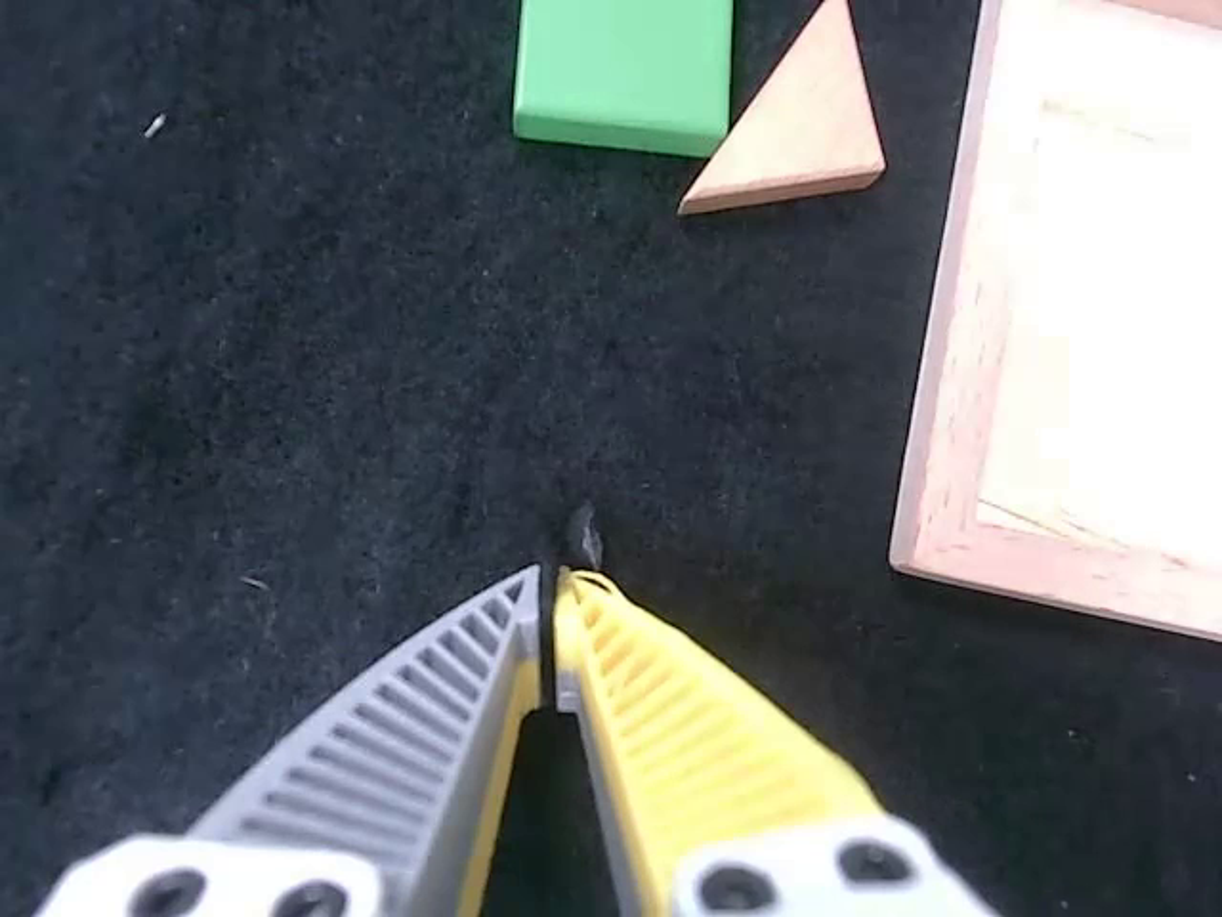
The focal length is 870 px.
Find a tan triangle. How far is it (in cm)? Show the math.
Position in the image: (793, 138)
Opposite edges: (753, 100), (870, 183)
Size in pixels = sqrt((870 - 753)^2 + (183 - 100)^2) = 143 px
Actual size: about 2.4 cm
Distance = focal length * actual size / size in pixels = 870 * 2.4 / 143 = 14.6 cm
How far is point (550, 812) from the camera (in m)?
0.134
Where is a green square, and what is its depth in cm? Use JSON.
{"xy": [625, 73], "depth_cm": 13.9}
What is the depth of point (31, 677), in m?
0.131
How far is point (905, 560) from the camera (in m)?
0.136
